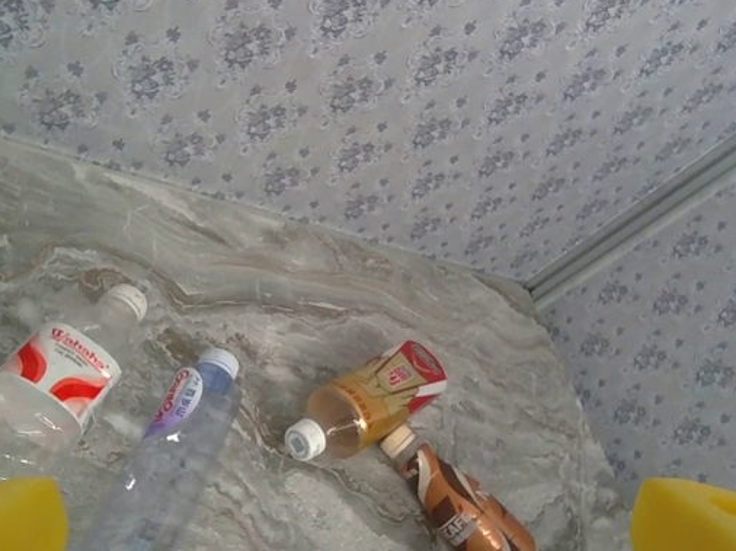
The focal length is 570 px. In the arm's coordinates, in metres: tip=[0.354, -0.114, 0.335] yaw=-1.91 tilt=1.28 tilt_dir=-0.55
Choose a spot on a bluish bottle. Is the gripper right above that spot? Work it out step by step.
Bluish bottle: pixel (165, 477)
Where the gripper would land: below the image
Error right in the image ≈ 0.051 m
Error up in the image ≈ 0.134 m
Image right, in the arm's axes = (cos(yaw), sin(yaw)) = (cos(-1.91), sin(-1.91)) = (-0.333, -0.943)
Image up, in the arm's axes = (-sin(yaw), cos(yaw)) = (0.943, -0.333)
Move = error right * image right + error up * image up = 0.051 * (-0.333, -0.943) + 0.134 * (0.943, -0.333) = (0.109, -0.093) m
Target = tip + move = (0.354, -0.114) + (0.109, -0.093) = (0.463, -0.207) m
Distance to move = sqrt(0.109^2 + (-0.093)^2) = 0.143 m
Lined up (within 0.02 m)? 0.143 >= 0.02, so no
